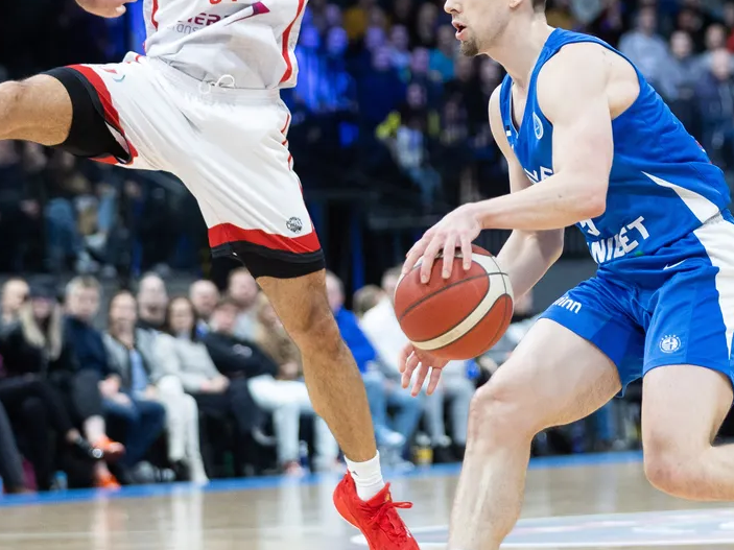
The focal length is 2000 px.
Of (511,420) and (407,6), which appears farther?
(407,6)

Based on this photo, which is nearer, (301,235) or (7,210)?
(301,235)

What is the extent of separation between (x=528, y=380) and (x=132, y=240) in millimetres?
10438

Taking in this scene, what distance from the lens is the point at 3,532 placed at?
9.63 meters

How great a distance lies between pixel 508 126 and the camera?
17.5 ft

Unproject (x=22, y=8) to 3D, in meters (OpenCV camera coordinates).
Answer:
(-3.27, -2.52, 18.91)

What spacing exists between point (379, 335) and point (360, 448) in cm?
841

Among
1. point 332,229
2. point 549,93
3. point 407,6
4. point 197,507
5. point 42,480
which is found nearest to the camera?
point 549,93

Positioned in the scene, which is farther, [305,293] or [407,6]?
[407,6]

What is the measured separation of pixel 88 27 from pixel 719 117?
597 centimetres

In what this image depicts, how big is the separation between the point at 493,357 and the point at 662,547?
772 centimetres

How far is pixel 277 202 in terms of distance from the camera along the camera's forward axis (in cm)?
609

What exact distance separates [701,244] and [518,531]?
11.8ft

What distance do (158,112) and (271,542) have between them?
10.2ft

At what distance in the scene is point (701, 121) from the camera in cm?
1775

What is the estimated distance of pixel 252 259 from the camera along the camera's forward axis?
6.12 meters

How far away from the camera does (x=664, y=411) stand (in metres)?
4.94

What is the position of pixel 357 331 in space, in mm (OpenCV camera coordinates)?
(-68, 410, 14613)

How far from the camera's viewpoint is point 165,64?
6051mm

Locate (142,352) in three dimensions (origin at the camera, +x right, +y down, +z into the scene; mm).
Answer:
(-1548, 532, 13853)

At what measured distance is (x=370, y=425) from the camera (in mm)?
6384

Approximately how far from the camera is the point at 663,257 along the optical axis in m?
5.22

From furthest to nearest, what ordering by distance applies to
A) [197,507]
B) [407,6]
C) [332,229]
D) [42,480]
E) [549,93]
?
1. [407,6]
2. [332,229]
3. [42,480]
4. [197,507]
5. [549,93]
